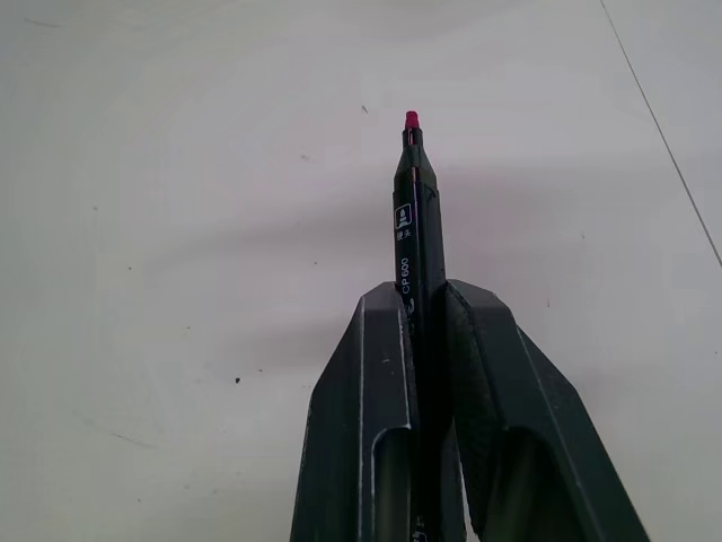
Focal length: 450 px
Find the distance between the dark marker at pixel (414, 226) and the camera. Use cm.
Looks like 9.8 cm.

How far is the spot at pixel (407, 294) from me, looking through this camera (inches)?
Roughly 3.7 in from the viewpoint.

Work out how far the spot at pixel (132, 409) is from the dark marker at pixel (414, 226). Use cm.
Best guess: 11.1 cm.

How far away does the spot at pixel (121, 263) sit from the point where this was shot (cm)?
Estimated at 15.7 cm.

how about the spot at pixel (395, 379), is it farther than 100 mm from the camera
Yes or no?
no

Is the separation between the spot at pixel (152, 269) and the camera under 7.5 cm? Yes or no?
no

